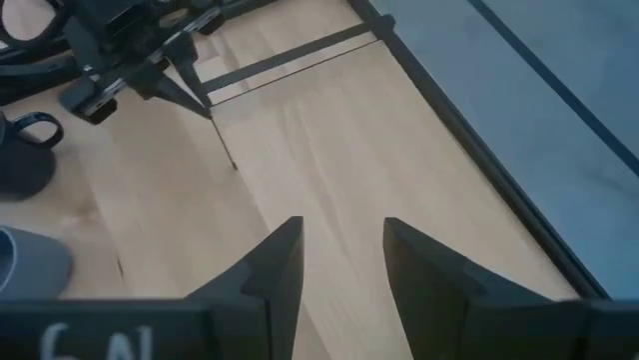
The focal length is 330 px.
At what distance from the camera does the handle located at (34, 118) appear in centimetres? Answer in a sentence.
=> The handle located at (34, 118) lies at roughly 37.8 centimeters from the camera.
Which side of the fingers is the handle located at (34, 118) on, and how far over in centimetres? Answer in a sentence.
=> With respect to the gripper tips, the lateral displacement of the handle located at (34, 118) is 34.5 centimeters to the left.
